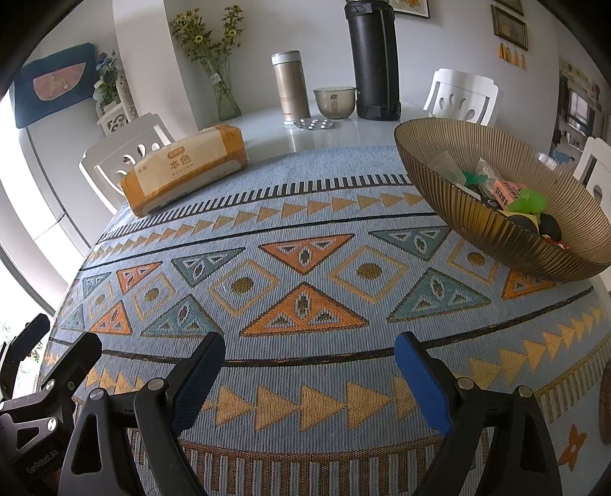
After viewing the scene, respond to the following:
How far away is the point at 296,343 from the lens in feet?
0.473

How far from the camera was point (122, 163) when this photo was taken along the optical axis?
481mm

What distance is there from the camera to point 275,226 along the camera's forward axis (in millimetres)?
223

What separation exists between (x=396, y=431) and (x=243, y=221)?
0.749 feet

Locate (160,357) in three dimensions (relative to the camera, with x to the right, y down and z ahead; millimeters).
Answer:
(-114, 66, 146)

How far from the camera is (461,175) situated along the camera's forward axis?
0.643 ft

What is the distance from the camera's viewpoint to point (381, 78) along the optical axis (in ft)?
1.187

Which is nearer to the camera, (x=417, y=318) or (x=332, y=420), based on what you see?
(x=332, y=420)

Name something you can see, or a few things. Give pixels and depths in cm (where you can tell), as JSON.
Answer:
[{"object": "pink eraser", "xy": [508, 190]}, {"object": "orange tissue pack", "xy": [187, 171], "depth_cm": 28.2}, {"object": "patterned tablecloth", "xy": [305, 267], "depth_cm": 18.4}, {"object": "tall black flask", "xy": [374, 61]}, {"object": "glass cup", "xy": [335, 102]}, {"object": "white table", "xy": [267, 126], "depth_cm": 52.0}]

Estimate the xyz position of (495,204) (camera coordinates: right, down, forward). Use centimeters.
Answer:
(20.2, -7.2, 18.6)

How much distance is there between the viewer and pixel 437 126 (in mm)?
220

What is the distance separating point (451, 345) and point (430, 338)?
0.052ft

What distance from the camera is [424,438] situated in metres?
0.092

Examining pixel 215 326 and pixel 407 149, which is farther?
pixel 407 149

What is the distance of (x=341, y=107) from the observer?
0.447 metres

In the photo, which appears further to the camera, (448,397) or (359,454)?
(359,454)

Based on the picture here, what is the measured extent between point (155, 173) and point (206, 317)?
0.798ft

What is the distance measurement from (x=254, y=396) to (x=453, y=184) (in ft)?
0.563
